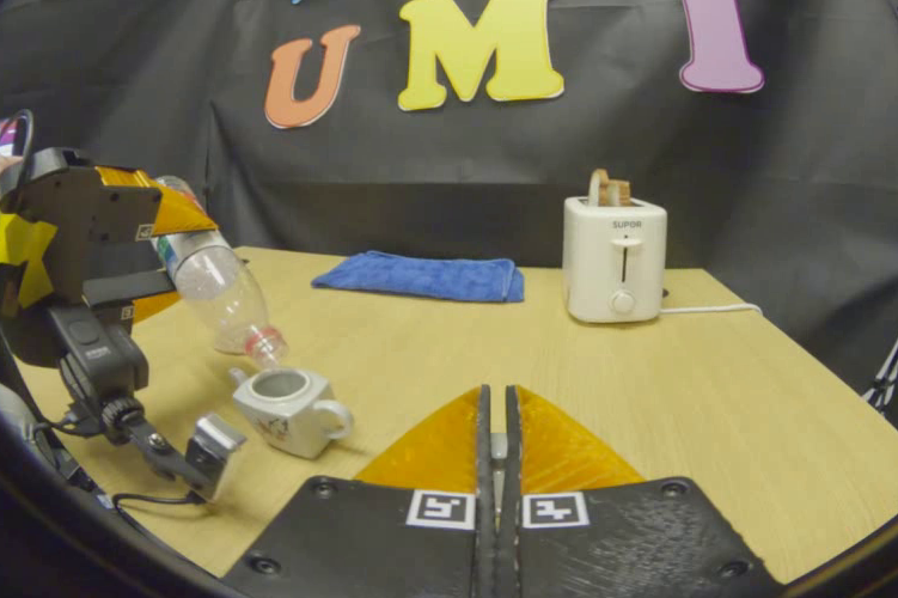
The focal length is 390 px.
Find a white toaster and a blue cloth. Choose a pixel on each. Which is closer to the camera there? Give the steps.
White toaster: at (615, 235), depth ≈ 46.0 cm
Blue cloth: at (450, 280), depth ≈ 66.4 cm
Comparison: 46.0 < 66.4
Closer to the camera: white toaster
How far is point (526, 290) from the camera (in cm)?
65.2
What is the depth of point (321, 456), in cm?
23.2
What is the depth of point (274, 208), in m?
1.001
